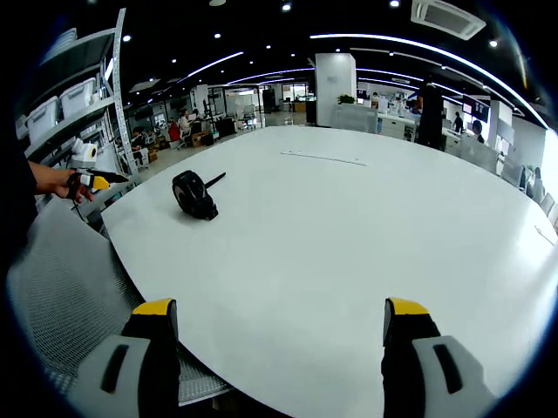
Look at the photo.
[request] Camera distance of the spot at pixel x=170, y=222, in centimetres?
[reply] 33.6 centimetres
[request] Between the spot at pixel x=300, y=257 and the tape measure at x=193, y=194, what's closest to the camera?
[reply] the spot at pixel x=300, y=257
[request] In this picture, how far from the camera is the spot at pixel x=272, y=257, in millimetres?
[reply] 249 millimetres
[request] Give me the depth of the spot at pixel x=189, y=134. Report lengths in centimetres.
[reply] 413.7 centimetres
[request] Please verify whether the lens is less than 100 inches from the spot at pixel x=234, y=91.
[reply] no
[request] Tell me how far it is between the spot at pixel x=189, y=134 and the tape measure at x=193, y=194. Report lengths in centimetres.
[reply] 495.4 centimetres
